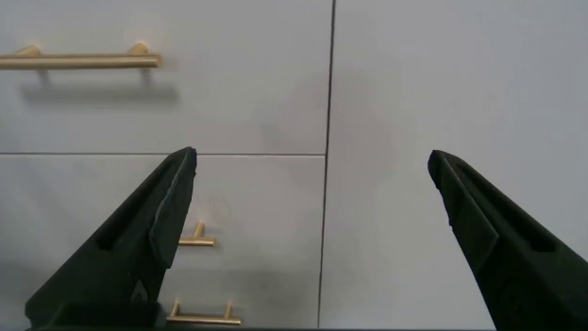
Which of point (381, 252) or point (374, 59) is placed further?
point (381, 252)

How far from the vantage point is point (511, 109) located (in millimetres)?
267

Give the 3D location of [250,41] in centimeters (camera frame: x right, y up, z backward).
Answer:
(-3.3, 9.3, -23.2)

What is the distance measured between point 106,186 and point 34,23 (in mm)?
170

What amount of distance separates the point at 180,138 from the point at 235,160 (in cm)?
5.6

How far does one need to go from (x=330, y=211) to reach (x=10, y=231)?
16.50 inches

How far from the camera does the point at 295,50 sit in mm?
236

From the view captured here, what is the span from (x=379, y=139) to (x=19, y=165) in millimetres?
369

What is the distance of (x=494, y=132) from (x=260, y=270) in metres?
0.338

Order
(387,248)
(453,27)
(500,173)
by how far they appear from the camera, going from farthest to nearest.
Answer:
(387,248) > (500,173) > (453,27)

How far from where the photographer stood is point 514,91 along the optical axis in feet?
0.839

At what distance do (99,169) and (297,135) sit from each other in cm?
21.0

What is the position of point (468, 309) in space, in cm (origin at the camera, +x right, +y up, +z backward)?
(30.2, -25.0, -53.4)

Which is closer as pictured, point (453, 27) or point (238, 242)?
point (453, 27)

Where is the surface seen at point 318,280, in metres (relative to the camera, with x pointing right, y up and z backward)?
(0.037, -0.173, -0.465)

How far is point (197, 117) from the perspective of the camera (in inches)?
10.86

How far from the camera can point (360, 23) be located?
222 millimetres

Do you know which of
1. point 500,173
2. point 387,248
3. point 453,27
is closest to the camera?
point 453,27

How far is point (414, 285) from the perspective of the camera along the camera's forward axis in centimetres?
47.5

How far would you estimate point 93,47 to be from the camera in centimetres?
23.6

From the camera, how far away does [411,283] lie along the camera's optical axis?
471mm

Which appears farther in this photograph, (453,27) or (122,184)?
(122,184)

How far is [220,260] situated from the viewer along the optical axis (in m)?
0.432
